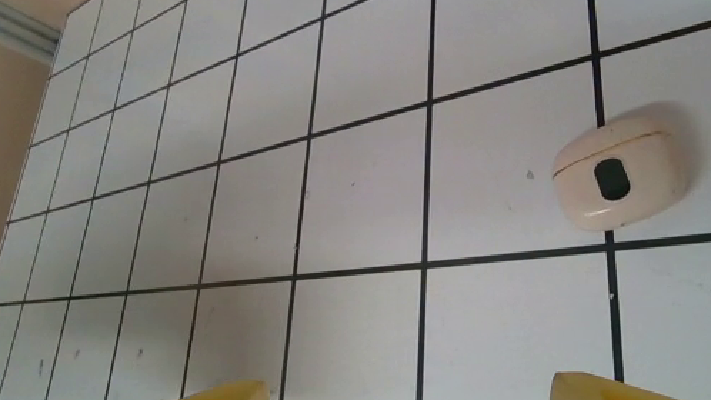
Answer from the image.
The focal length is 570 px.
width across the pale rounded pod at column 617, row 176 (centimeters)	5.3
the pale rounded pod at column 617, row 176 distance from lens (centimeters)	23.8
